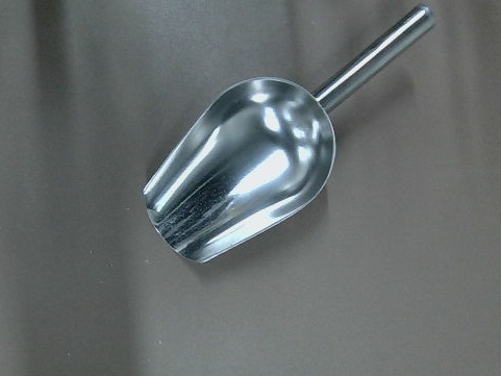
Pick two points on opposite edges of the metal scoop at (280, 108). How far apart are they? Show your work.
True size ≈ 8.0 cm
Edges: (251, 79), (334, 162)
Apparent size = √((334 - 251)² + (162 - 79)²) = 117 px
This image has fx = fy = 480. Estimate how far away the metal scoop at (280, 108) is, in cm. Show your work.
Depth = focal length · true size / apparent size = 480 · 8.0 / 117 = 32.8 cm
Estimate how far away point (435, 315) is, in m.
0.37
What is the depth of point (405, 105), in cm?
37.0
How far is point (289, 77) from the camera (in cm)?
36.9
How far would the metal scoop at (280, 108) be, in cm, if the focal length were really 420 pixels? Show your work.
Depth = focal length · true size / apparent size = 420 · 8.0 / 117 = 28.7 cm
